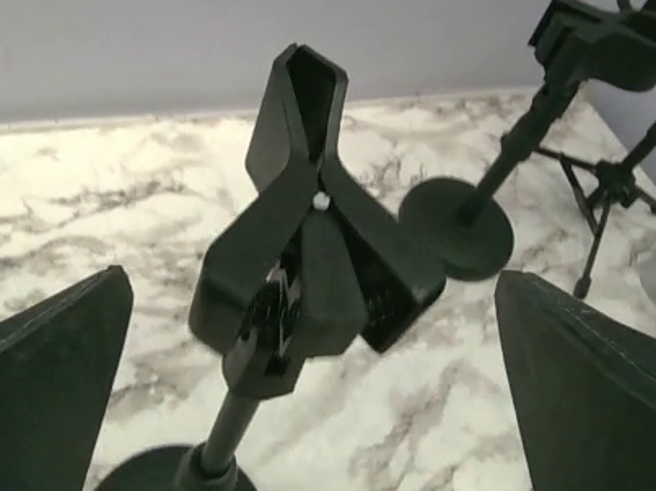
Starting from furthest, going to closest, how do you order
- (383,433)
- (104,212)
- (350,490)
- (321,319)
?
1. (104,212)
2. (383,433)
3. (350,490)
4. (321,319)

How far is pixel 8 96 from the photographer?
0.496 m

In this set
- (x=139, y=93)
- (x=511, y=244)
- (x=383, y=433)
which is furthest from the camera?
(x=511, y=244)

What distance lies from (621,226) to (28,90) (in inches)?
22.60

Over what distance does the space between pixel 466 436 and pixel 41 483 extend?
40.2 cm

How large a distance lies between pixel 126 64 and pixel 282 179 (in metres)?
0.426

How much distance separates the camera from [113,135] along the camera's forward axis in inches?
21.03

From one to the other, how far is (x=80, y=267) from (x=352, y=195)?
0.365 meters

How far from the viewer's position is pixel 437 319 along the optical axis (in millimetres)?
521

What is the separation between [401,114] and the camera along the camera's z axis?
0.658m

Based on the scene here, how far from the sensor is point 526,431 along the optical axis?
128 mm

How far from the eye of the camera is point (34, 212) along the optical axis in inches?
18.60

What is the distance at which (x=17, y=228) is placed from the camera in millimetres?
461

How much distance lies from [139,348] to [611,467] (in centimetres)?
38.9

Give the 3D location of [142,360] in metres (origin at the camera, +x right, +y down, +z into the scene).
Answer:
(-0.124, 0.076, 0.434)

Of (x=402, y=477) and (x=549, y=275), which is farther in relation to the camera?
(x=549, y=275)

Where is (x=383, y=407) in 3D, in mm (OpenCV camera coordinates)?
(40, 116, 465)

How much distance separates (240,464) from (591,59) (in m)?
0.347

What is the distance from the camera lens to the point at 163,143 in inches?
21.41

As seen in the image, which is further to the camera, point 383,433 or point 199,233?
point 199,233

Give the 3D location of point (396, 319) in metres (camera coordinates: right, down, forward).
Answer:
(0.014, 0.015, 0.135)

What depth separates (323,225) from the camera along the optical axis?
0.137 m

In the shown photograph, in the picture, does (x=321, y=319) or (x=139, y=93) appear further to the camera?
(x=139, y=93)
